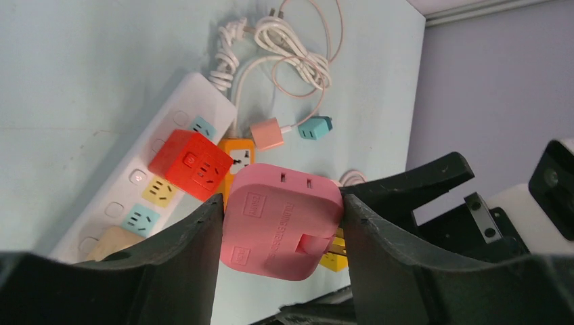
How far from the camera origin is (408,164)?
0.854 metres

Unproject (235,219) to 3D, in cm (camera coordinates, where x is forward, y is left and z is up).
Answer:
(13.7, 2.5, -2.7)

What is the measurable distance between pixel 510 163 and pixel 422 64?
1.161 feet

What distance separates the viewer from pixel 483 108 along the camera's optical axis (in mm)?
721

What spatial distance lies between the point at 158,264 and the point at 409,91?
2.699 feet

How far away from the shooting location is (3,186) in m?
0.276

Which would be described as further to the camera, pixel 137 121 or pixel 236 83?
pixel 236 83

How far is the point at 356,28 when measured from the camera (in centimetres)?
59.5

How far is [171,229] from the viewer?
96mm

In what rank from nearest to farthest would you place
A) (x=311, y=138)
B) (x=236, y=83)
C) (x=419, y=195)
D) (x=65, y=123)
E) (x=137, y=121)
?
(x=419, y=195) < (x=65, y=123) < (x=137, y=121) < (x=236, y=83) < (x=311, y=138)

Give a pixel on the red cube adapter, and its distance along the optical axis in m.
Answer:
(193,162), 0.304 m

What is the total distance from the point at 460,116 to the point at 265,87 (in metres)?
0.570

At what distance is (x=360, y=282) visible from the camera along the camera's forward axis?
106mm

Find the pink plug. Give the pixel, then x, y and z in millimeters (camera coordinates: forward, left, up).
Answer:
[281, 221], at (138, 3, -28)

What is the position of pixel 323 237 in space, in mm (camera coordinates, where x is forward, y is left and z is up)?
(146, -17, -38)

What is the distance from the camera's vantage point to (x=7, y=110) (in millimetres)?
270

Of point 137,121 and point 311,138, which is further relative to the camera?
point 311,138

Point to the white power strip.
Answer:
(189, 108)

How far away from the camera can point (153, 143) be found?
333mm

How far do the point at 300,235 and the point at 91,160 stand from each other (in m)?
0.288
